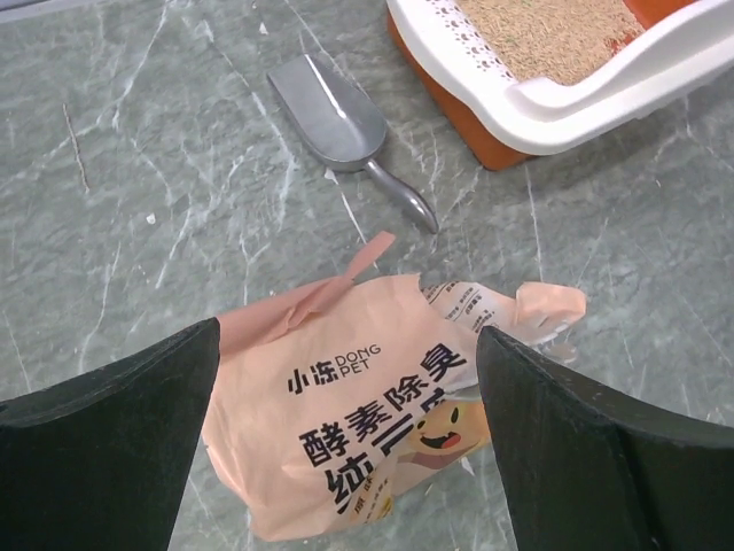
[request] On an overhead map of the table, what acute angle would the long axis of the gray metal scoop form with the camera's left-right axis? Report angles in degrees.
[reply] 58
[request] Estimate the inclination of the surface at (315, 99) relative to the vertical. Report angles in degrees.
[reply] 72
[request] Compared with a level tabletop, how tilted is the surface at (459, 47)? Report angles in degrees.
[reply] 3
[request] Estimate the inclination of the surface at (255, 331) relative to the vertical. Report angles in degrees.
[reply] 53
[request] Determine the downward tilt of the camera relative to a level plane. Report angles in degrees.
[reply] 71
